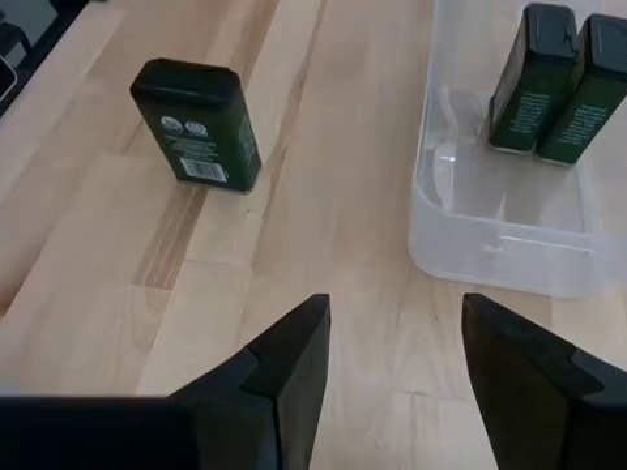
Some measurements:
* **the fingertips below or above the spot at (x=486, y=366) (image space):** above
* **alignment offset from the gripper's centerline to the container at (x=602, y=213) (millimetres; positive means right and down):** (164, 34)
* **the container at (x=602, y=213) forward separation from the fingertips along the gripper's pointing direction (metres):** 0.19
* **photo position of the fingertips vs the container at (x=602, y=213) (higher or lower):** lower
